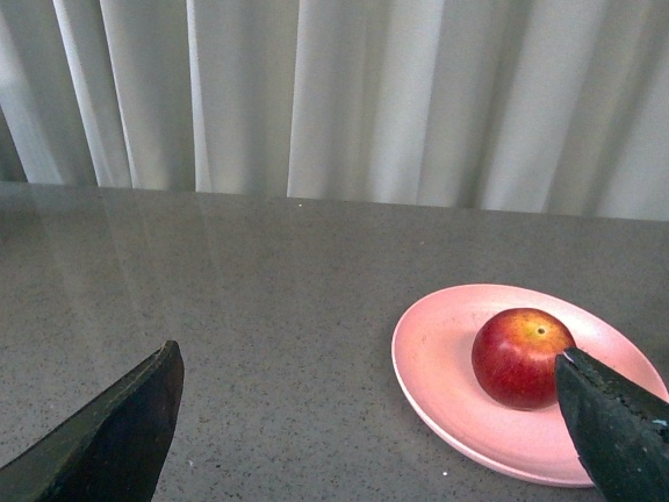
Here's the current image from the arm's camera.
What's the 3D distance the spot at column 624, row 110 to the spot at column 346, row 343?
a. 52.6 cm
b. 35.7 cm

a.

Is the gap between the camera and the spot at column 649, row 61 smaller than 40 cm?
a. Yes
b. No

b.

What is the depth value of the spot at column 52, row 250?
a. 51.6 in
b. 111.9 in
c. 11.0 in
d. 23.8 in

d.

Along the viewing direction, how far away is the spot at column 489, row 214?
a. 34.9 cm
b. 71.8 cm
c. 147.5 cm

b.

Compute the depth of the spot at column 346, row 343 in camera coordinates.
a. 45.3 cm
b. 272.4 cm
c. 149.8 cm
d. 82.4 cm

a.

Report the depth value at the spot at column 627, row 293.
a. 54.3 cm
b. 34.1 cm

a.

